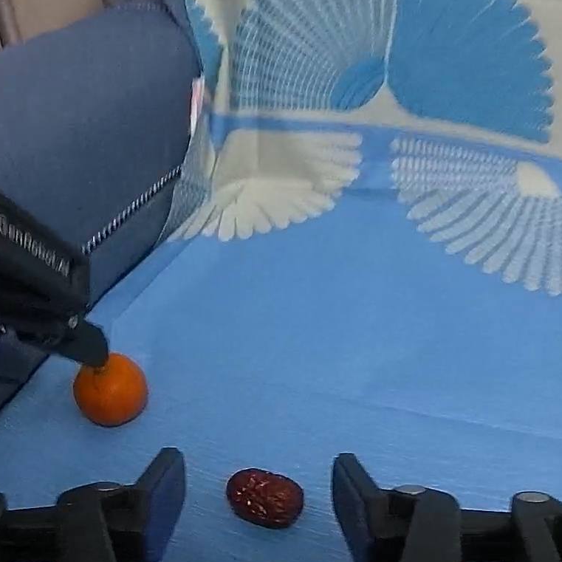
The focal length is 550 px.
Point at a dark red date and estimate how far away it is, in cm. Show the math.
Location: (264, 496)
Edges: (225, 487), (303, 509)
Size in the image = sqrt((303 - 225)^2 + (509 - 487)^2) = 81 px
Physical size: about 3.5 cm
Distance from the camera = focal length * physical size / size in the image = 550 * 3.5 / 81 = 23.8 cm
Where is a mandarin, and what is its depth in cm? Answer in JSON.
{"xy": [110, 390], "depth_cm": 26.9}
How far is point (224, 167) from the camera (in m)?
0.47
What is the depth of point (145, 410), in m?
0.29
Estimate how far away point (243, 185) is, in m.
0.47
